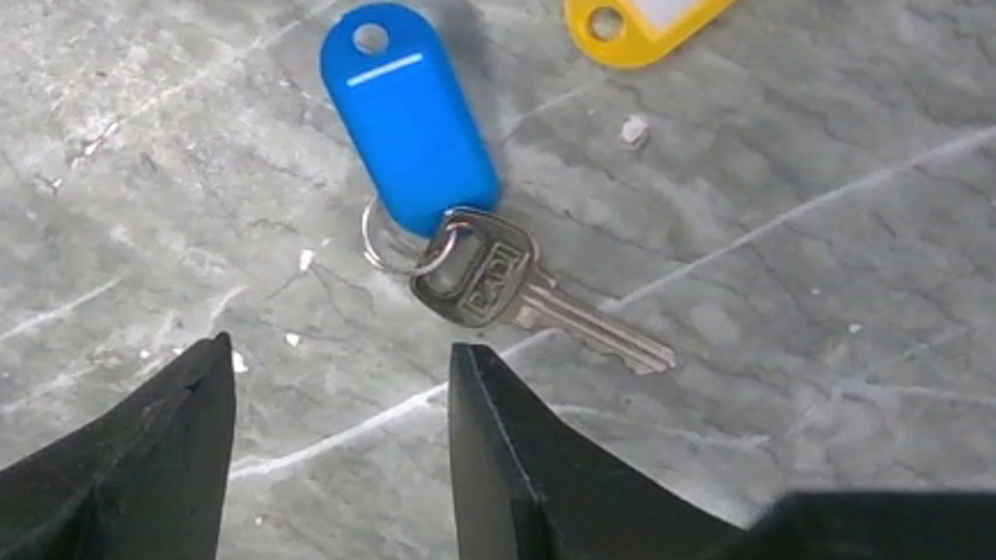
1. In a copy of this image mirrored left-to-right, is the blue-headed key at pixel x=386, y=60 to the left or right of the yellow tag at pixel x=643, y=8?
right
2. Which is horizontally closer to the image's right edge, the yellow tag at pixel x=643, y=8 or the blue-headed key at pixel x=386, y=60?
the yellow tag
